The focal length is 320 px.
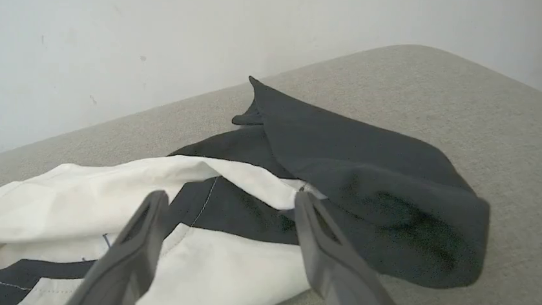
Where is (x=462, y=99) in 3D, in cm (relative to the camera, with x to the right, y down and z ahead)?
(18.6, -5.2, 33.5)

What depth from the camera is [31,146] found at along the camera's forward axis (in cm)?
43.3

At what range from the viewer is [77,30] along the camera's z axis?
1.664 feet

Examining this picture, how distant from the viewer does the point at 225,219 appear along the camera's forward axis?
0.22 metres

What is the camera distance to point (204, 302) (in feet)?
0.58

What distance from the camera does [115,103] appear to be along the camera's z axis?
1.930 ft

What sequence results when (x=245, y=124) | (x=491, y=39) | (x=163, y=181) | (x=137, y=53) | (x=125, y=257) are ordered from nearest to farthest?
(x=125, y=257)
(x=163, y=181)
(x=245, y=124)
(x=137, y=53)
(x=491, y=39)

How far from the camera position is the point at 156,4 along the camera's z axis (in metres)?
0.51

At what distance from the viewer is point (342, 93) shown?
0.37 m

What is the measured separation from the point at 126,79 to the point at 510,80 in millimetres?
563

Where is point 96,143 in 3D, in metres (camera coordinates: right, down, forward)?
(-0.227, -0.011, 0.391)

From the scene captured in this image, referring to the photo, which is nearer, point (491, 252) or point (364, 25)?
point (491, 252)

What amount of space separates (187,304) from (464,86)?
1.138 ft

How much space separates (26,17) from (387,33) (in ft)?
2.08

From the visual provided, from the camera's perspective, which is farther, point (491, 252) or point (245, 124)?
point (245, 124)

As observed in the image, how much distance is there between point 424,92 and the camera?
13.95 inches

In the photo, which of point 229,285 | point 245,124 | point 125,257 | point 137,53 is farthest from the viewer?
point 137,53

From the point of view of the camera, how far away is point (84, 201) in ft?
0.74

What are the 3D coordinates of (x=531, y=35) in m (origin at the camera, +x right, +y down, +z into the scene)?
(0.516, -0.234, 0.682)

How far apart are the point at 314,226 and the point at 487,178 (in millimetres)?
205

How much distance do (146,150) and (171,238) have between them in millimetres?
167

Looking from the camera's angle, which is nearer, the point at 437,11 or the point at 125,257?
the point at 125,257

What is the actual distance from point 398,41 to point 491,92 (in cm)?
32.9
